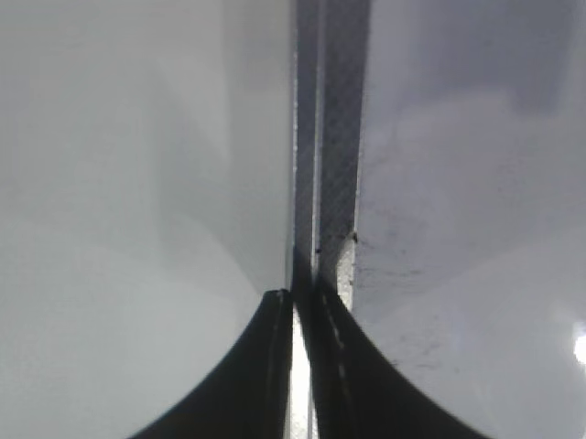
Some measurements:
Can you tell how far the point at (289,48) is from the camera in centimeters?
Answer: Estimated at 9.8 cm.
What's nearer the camera in this picture, the point at (79,401) or the point at (42,139)?
Answer: Closer: the point at (42,139)
Straight-line distance, the point at (289,48) to the point at (460,69) in centimeters?
Answer: approx 3.8 cm
At what distance from the camera does the point at (19,348) appear in centimeters?
Answer: The point at (19,348) sits about 12.4 cm away.
What distance separates the point at (460,69) from the camera in centimeters?
Answer: I'd say 10.2 cm.
Need depth of the point at (111,268) from the camera. (in centimeters)
Answer: Roughly 11.7 cm from the viewpoint.
